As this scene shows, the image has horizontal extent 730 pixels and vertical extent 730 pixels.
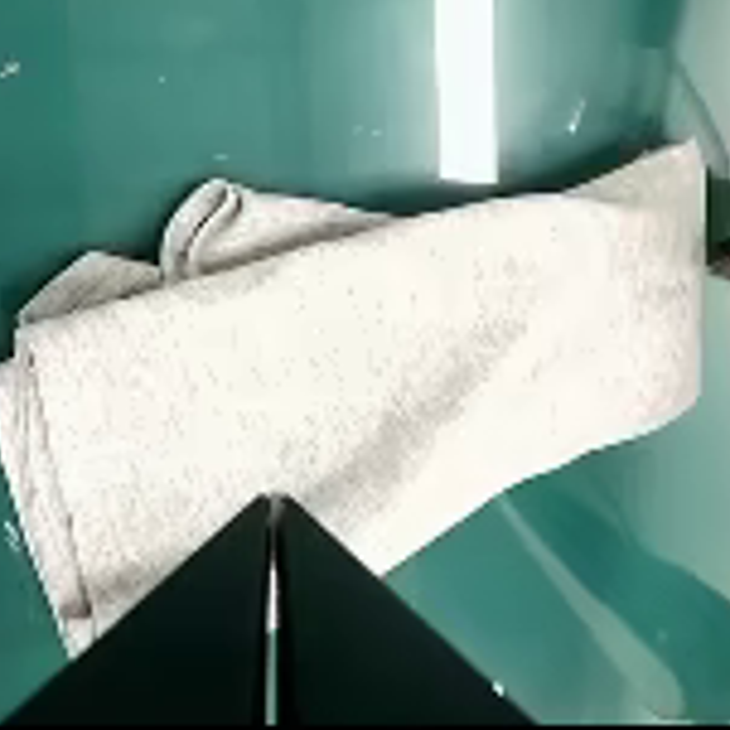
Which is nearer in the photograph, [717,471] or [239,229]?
[239,229]

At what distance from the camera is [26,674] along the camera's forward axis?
431mm

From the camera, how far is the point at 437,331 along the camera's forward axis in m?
0.460

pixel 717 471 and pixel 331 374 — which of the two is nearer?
pixel 331 374

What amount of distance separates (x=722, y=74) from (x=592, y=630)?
0.934 ft

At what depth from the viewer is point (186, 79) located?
1.350ft

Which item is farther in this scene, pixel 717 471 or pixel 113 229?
pixel 717 471

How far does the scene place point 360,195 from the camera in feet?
1.527

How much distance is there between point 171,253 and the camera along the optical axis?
404 mm

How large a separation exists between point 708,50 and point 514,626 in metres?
0.290

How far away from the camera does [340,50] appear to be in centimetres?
44.5

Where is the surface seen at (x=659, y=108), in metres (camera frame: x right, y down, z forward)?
(0.136, -0.119, 0.548)

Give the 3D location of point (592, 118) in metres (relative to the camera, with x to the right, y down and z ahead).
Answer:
(0.101, -0.110, 0.526)

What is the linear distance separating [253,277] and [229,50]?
0.085 m

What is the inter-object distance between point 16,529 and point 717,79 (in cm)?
38.4

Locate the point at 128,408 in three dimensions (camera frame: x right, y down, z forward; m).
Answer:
(-0.081, 0.015, 0.393)

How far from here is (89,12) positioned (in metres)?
0.386

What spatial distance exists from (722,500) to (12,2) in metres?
0.457

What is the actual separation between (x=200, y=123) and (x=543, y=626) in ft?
1.033

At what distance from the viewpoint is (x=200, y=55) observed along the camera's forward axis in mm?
413

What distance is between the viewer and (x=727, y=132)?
57.9cm
